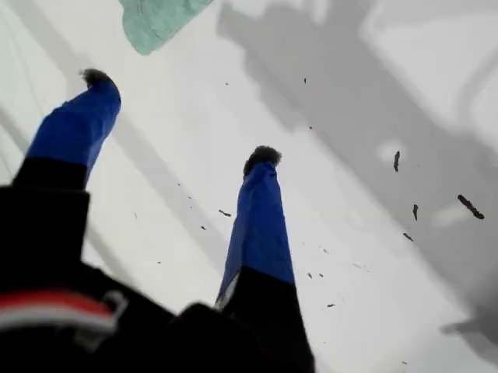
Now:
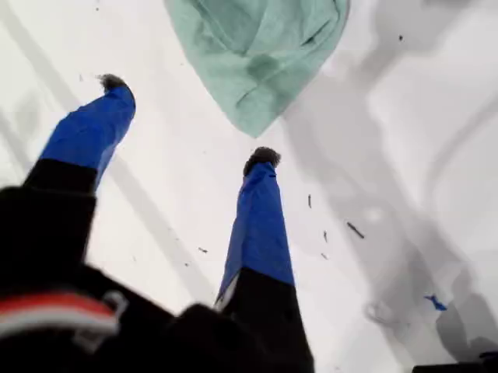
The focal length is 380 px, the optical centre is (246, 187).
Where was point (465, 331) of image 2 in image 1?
out of view
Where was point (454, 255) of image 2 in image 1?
out of view
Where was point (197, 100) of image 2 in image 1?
[204, 39]
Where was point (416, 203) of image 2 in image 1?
out of view
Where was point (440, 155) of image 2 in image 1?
out of view
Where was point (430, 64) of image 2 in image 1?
out of view
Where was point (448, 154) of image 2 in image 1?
out of view
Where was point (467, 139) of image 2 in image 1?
out of view
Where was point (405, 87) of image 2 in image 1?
out of view
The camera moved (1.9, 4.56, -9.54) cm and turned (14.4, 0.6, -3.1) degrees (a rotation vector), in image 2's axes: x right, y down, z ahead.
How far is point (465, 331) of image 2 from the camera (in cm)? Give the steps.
Same point in image 1: out of view, so can't triangulate
Estimated depth ≈ 24.9 cm
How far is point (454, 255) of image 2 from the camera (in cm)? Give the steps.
Same point in image 1: out of view, so can't triangulate
Estimated depth ≈ 23.8 cm
